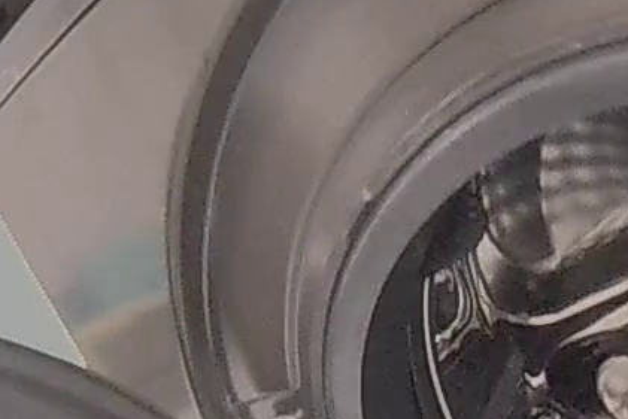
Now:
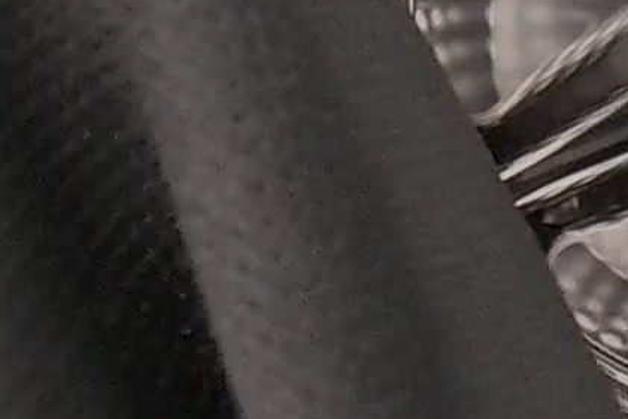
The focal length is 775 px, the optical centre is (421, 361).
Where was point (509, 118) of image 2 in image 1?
[562, 268]
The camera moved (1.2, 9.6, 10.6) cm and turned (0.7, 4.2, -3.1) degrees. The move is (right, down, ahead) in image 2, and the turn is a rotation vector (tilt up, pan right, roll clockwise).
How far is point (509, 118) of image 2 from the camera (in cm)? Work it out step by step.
In image 1: (562, 268)
Lens distortion: too large to triangulate
Depth by eye ≈ 47.5 cm
